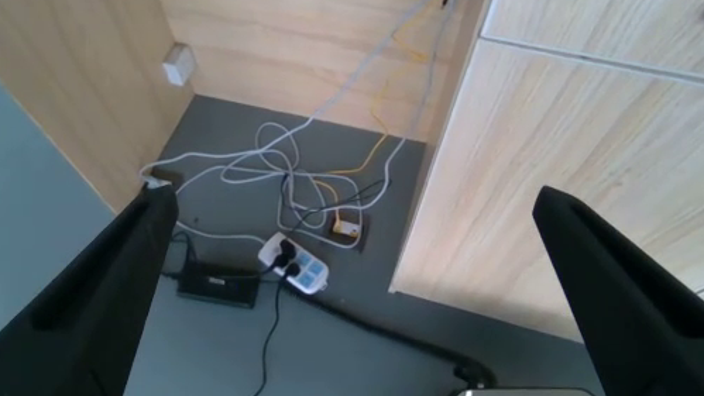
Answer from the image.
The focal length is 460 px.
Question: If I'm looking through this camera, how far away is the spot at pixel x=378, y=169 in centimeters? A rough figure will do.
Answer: 121

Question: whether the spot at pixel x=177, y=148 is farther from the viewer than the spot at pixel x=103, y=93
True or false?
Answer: True.

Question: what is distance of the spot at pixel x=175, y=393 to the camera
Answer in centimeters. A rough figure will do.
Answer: 94

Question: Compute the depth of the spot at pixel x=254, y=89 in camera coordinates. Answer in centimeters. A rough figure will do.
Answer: 123

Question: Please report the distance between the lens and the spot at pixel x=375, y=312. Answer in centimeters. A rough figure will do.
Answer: 105

